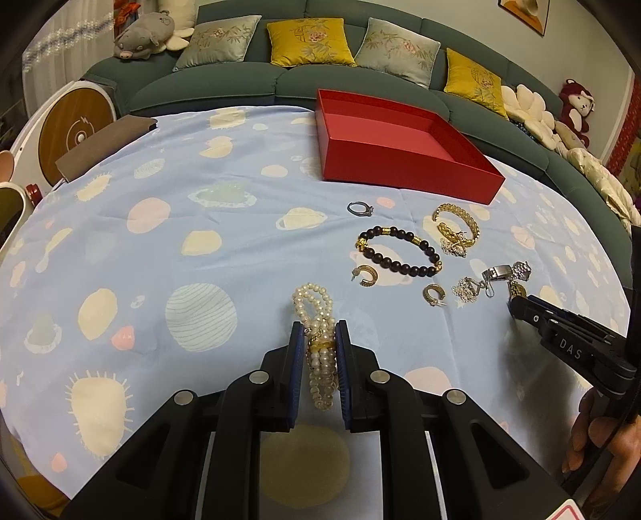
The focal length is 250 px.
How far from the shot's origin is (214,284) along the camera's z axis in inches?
6.40

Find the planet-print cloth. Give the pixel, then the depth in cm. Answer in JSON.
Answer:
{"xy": [240, 248], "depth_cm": 18.5}

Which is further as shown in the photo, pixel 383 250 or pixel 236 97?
pixel 236 97

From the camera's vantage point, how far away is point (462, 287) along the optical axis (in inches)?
7.46

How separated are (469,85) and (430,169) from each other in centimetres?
128.8

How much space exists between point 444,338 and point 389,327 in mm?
44

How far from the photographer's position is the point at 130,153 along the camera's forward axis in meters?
0.269

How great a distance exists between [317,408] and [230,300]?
3.48 inches

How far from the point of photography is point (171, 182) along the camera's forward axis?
229 millimetres

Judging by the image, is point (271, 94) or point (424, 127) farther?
point (271, 94)

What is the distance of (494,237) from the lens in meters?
0.241

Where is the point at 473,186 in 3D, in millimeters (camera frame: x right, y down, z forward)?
(190, -104, 258)

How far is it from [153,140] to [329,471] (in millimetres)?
461

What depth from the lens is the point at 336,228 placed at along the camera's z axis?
211 mm

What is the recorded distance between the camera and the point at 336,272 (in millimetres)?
183

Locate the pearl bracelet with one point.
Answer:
(319, 344)

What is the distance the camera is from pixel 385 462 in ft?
0.151

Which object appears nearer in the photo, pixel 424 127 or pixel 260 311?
pixel 260 311

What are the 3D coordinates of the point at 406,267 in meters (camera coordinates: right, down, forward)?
(0.066, -0.001, 0.188)
